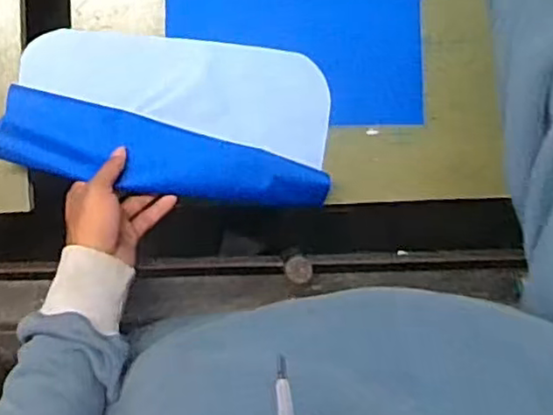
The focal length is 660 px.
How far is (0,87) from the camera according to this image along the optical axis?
0.624m

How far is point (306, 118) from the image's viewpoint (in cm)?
67.1

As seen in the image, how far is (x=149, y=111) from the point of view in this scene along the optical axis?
63.3cm

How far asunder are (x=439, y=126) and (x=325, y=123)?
0.362 ft

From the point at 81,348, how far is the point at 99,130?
0.709ft

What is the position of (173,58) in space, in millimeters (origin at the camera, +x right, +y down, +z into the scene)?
(-103, -151, 649)

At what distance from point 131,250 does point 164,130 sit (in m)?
0.119

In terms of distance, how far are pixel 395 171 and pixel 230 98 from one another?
177 millimetres

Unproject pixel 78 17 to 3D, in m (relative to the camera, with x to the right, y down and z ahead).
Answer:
(-0.200, -0.192, 0.631)

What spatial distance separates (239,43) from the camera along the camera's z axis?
67.1 cm

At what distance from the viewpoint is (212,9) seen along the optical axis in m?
0.657

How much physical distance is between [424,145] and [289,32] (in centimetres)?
17.5

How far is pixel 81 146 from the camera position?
2.006 feet

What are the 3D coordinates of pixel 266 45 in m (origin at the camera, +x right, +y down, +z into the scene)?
(-0.010, -0.169, 0.678)

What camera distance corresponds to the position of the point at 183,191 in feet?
2.059

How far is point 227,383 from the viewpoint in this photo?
1.328 feet

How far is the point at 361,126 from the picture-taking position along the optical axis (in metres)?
0.687

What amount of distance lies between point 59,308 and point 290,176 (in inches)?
9.67
